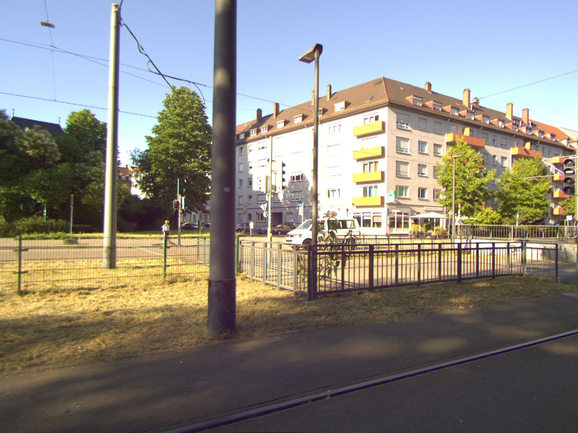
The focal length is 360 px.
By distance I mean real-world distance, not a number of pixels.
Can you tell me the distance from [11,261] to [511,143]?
66513 mm

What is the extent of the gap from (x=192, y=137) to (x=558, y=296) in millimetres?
38165

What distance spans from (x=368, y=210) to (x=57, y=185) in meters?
32.9

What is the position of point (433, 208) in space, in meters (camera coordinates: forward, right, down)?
(47.86, 19.09, -1.02)

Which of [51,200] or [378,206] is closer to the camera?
[51,200]

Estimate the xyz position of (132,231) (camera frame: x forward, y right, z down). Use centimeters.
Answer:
(2664, -1195, 110)

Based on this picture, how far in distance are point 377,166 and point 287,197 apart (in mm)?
16126

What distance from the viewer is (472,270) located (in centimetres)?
910

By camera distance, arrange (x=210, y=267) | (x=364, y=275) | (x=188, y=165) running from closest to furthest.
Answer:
(x=364, y=275) < (x=210, y=267) < (x=188, y=165)

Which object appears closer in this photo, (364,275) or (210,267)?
(364,275)

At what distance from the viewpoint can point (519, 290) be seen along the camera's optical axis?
7.01 m

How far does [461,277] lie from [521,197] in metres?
39.5

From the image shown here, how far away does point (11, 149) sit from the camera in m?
27.5

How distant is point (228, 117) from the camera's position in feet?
14.7

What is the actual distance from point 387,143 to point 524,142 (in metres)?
30.4

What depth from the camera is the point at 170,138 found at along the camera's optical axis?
1459 inches

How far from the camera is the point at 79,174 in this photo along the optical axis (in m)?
30.3

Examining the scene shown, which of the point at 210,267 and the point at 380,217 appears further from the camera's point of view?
the point at 380,217

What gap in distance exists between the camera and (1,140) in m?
27.6

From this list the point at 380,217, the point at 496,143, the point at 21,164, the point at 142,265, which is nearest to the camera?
the point at 142,265

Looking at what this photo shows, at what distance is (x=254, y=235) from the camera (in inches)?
320

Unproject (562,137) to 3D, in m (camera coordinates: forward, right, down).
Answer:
(67.64, 50.13, -13.95)

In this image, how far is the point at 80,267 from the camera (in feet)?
24.3
